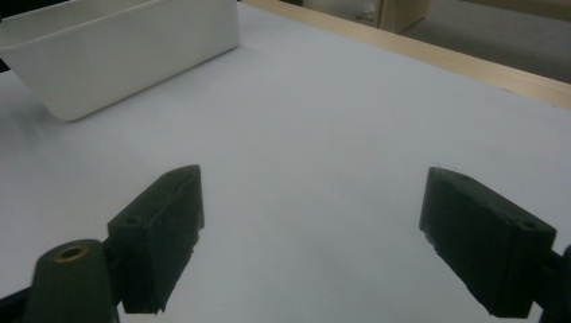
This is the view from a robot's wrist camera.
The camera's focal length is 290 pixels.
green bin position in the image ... not found
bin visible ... yes
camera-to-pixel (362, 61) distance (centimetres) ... 39
